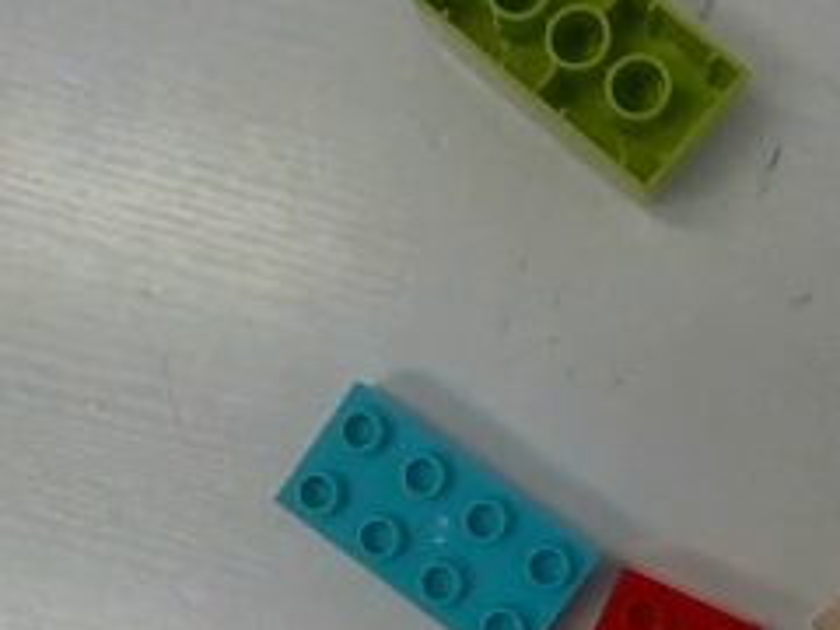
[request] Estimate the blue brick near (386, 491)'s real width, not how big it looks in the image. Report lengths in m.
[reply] 0.031
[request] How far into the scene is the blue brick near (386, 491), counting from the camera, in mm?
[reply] 290
